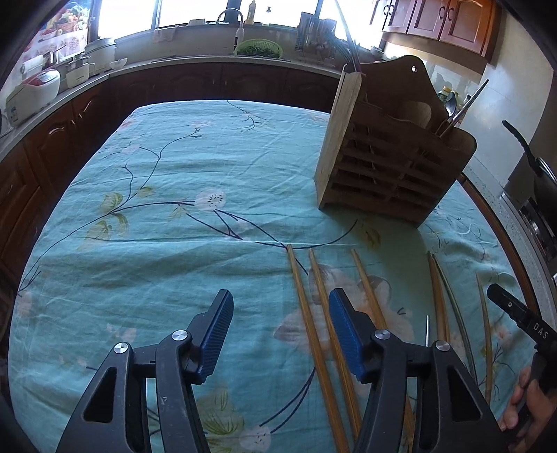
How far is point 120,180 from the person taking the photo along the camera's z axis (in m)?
0.211

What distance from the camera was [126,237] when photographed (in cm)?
16.6

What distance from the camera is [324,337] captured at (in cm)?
14.9

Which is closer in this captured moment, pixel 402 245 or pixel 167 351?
pixel 167 351

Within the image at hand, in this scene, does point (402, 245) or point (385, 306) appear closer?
point (385, 306)

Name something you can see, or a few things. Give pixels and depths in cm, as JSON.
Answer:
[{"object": "teal floral-cloth counter", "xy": [157, 227], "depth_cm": 18.1}, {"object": "loose bamboo chopsticks", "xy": [310, 325], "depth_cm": 15.2}, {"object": "worktop", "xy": [195, 164], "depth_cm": 24.6}, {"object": "slatted wooden utensil holder", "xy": [390, 164], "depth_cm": 18.5}]

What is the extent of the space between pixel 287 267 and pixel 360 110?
0.146 m

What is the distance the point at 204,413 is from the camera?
3.87 inches

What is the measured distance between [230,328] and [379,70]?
27.7 cm

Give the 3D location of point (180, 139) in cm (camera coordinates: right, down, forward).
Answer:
(-15.3, -15.1, 28.2)

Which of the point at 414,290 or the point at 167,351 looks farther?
the point at 414,290

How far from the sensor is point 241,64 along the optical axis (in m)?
0.911

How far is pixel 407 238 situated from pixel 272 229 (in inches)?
6.63

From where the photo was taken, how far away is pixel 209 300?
15.0 cm

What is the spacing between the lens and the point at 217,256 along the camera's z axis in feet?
0.563

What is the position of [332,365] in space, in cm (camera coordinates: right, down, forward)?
(3.8, 9.1, 13.6)

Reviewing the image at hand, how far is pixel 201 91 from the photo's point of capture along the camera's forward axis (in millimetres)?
1002

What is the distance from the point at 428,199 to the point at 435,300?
0.120 m
